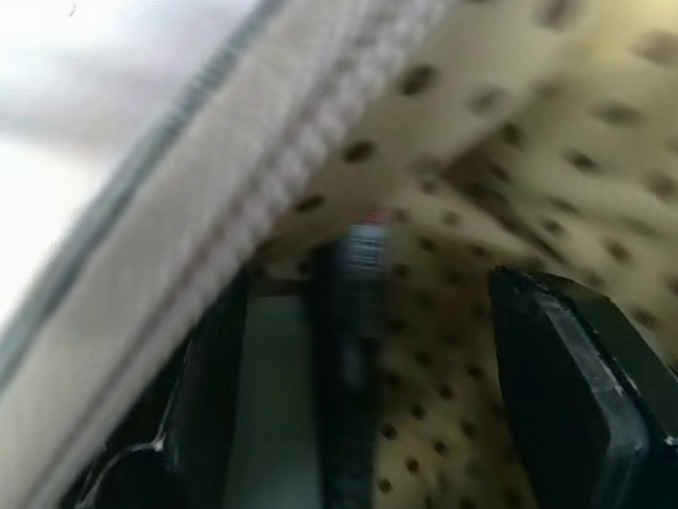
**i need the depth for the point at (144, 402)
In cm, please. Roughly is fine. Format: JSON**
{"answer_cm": 6}

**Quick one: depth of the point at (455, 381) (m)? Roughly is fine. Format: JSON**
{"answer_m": 0.11}

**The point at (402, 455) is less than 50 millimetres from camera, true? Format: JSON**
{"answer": false}

